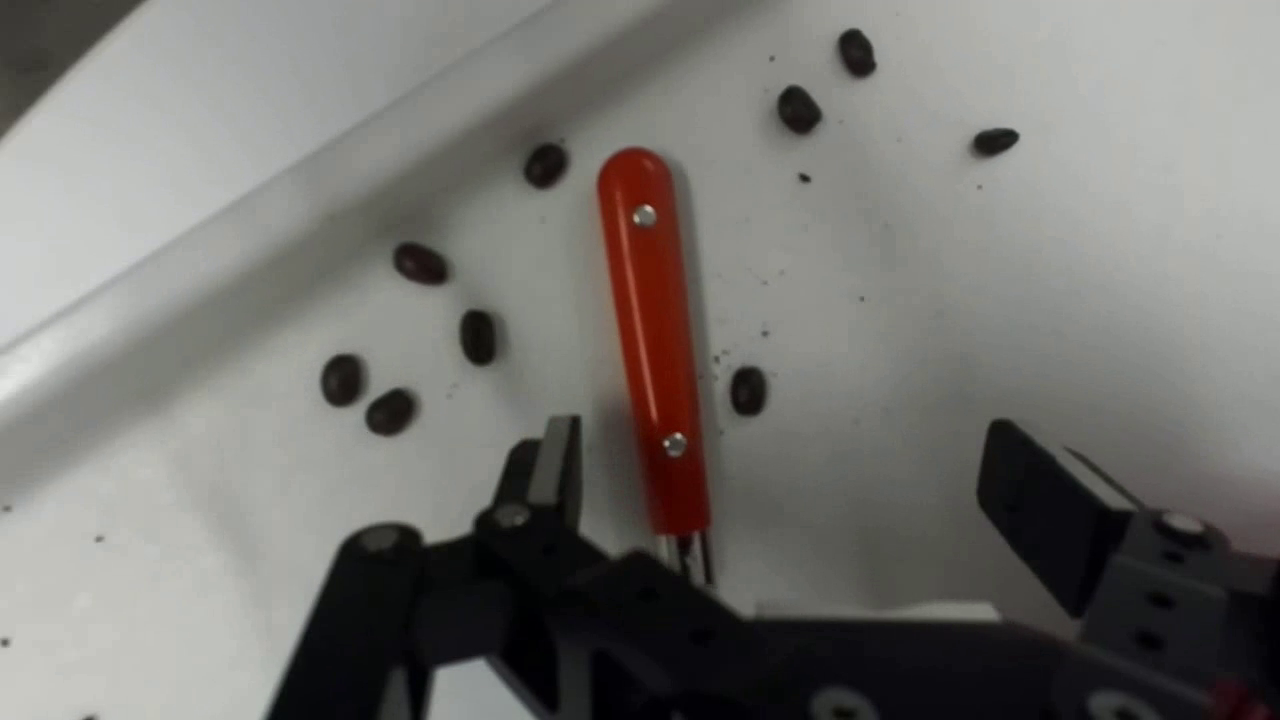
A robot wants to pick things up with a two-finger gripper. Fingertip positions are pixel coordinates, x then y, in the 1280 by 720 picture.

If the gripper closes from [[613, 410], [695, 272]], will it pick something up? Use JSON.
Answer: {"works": false, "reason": "slips"}

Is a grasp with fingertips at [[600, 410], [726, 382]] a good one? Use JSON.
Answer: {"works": true}

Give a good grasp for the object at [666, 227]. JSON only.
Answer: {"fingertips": [[574, 353], [732, 329]]}

